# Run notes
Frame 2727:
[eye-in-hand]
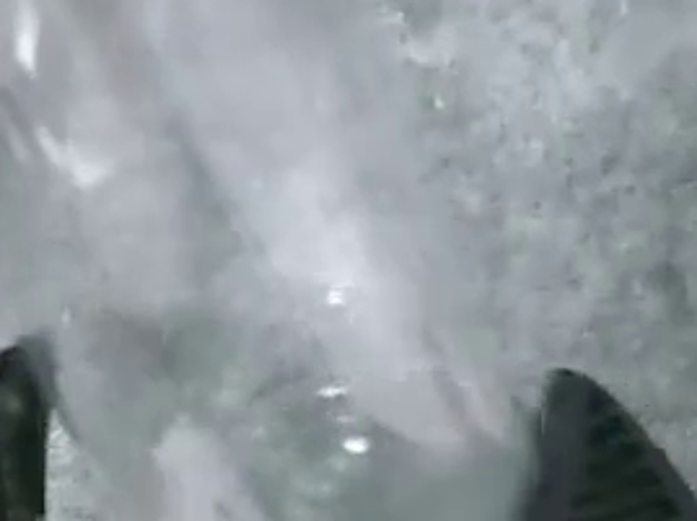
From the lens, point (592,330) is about 14.7 centimeters away.
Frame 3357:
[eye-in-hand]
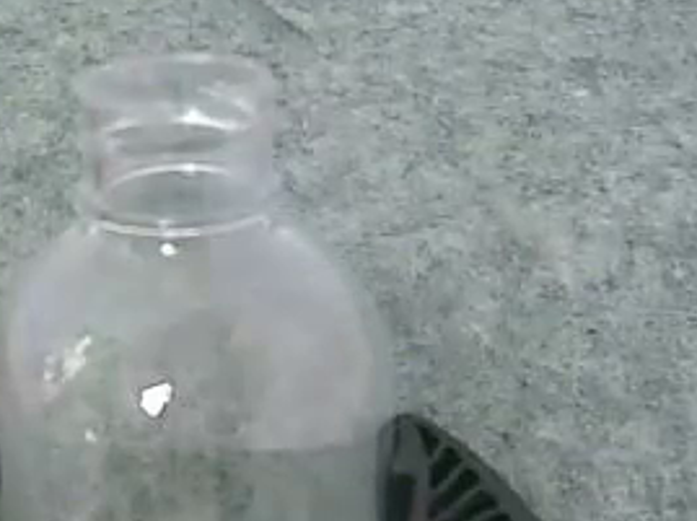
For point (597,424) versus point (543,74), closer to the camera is point (597,424).
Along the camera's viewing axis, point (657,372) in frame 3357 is 23.4 centimeters out.
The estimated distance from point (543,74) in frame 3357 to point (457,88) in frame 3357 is 2.0 centimeters.
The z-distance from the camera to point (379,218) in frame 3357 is 24.4 centimeters.
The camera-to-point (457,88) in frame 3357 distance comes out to 26.6 centimeters.
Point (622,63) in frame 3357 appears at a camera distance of 27.6 centimeters.
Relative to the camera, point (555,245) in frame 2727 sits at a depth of 14.2 centimeters.
